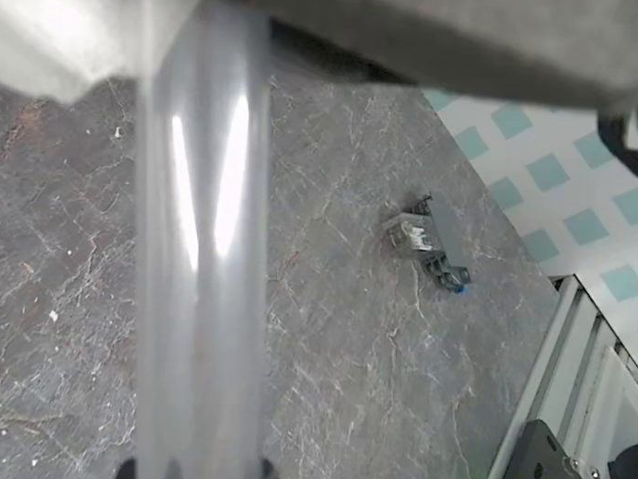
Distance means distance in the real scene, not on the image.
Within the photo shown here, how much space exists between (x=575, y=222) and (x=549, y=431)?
0.738ft

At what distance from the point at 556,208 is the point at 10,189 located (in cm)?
55.0

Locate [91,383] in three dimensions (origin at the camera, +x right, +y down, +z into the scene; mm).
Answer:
(-106, 62, 280)

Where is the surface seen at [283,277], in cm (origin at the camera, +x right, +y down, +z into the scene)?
(-2.6, 2.1, 39.9)

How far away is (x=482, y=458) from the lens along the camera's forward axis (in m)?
0.475

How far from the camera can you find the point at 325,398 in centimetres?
38.6

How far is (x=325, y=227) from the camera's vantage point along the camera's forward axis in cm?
44.8

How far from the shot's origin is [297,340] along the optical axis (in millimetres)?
388

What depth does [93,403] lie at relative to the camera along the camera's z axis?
0.911ft

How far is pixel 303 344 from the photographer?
391mm

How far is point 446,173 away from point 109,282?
0.383 m

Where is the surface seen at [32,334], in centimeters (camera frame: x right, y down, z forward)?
(-13.0, 4.1, 26.7)

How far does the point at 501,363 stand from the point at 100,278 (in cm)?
34.8

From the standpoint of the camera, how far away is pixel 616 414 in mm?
632

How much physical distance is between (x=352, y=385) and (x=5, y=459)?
0.220 metres

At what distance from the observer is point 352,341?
0.425m

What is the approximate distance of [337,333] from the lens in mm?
416
